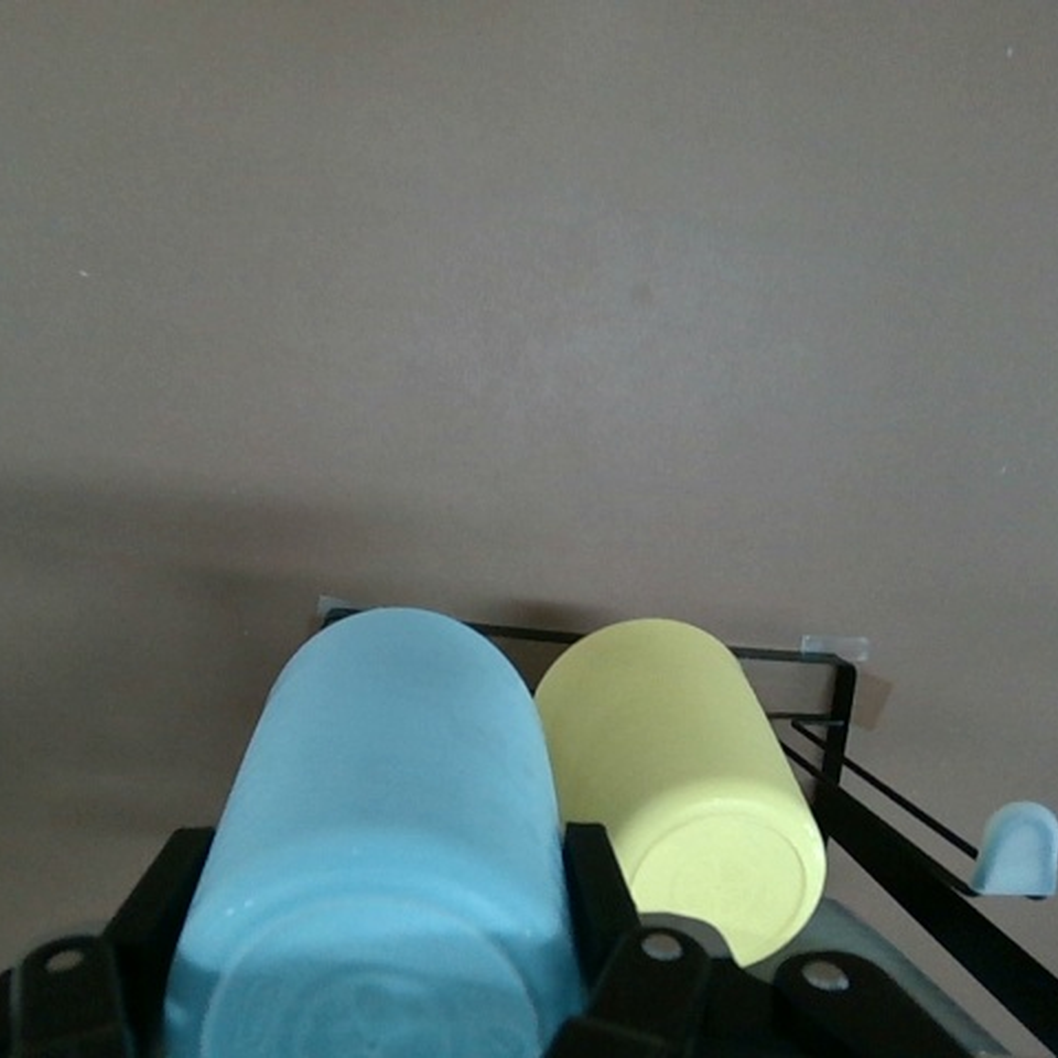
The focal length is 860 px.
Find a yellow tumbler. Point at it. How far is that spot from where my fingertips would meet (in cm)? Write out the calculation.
Where the fingertips would meet: pixel (391, 861), depth ≈ 16.4 cm
Yellow tumbler: pixel (684, 785), depth ≈ 20.3 cm
Ahead = object depth − fingertip depth = 20.3 − 16.4 = 3.9 cm
Right of the fingertips ≈ 6.7 cm
Down from the fingertips ≈ -0.3 cm
Total distance = √(ahead² + right² + down²) = √(3.9² + 6.7² + (-0.3)²) = 7.8 cm
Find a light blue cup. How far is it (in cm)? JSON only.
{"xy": [386, 840], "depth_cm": 11.8}
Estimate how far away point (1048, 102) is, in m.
0.350
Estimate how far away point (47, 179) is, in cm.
32.5
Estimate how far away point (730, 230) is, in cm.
34.8
